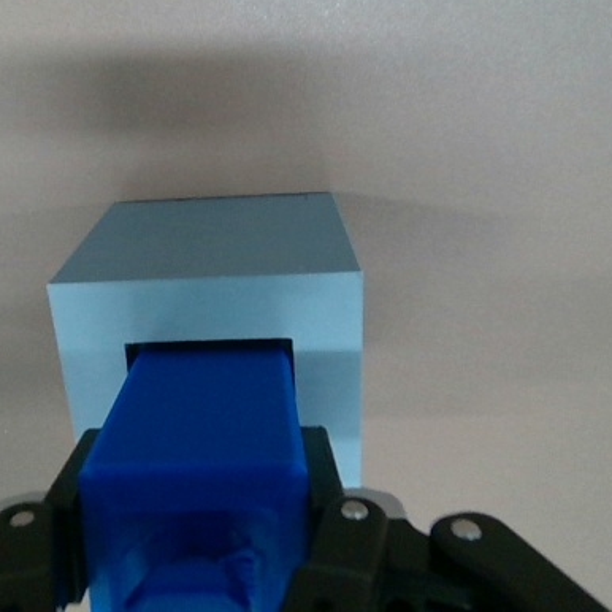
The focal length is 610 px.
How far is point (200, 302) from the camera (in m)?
0.17
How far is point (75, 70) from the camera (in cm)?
23.3
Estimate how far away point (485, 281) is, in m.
0.26
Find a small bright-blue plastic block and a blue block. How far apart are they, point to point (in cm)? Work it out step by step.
Small bright-blue plastic block: at (194, 478), depth ≈ 11.4 cm
Blue block: at (263, 267), depth ≈ 17.8 cm
Gap in the image plane ≈ 3.9 cm
Depth gap = 17.8 − 11.4 = 6.4 cm
Total distance = √(gap in the image plane² + depth gap²) = √(3.9² + 6.4²) = 7.5 cm
